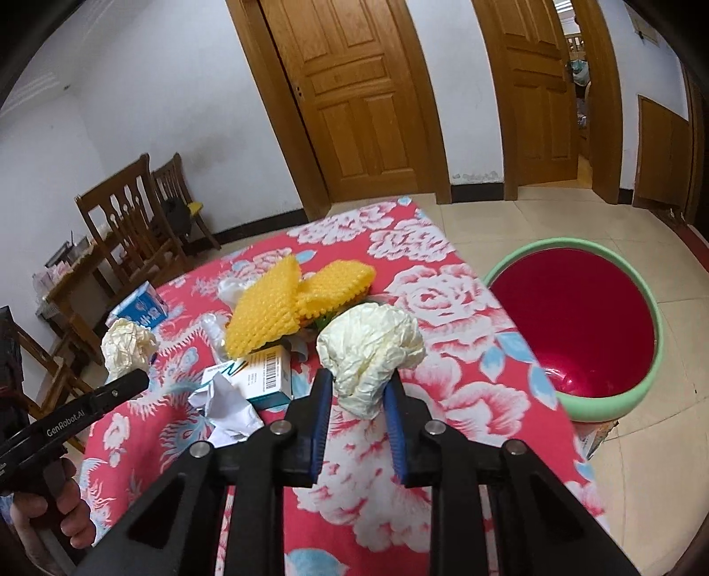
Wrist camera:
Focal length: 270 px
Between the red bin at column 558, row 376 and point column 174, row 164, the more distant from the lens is point column 174, row 164.
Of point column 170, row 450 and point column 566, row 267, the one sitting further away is point column 566, row 267.
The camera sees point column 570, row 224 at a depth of 44.3 inches.
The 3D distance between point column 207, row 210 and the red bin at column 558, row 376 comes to 93.1 inches.
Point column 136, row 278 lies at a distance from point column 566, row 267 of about 52.8 inches.
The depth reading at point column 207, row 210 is 74.4 inches.
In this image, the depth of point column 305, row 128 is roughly 63.1 inches.
